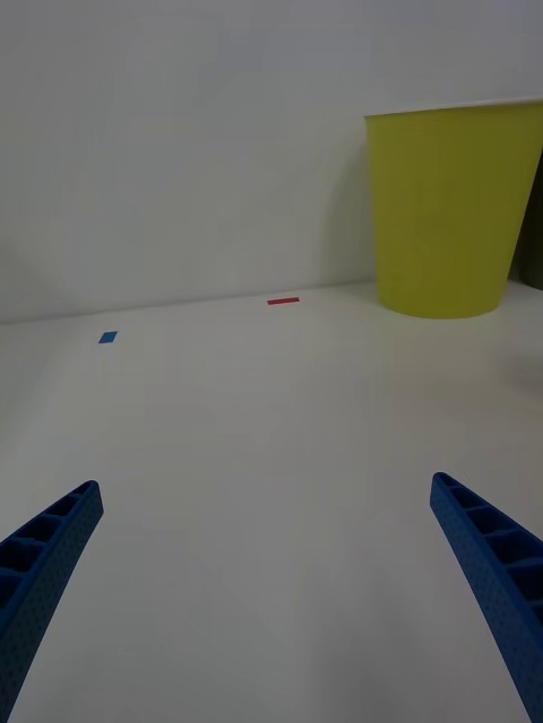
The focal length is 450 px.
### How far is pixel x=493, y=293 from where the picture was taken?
0.534 metres.

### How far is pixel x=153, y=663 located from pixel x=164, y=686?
0.013 metres.

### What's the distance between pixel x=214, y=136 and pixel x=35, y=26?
0.219 metres.

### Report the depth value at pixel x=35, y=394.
0.454 metres.

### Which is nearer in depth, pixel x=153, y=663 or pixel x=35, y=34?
Pixel x=153, y=663.

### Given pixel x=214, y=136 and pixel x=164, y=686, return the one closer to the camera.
Pixel x=164, y=686.

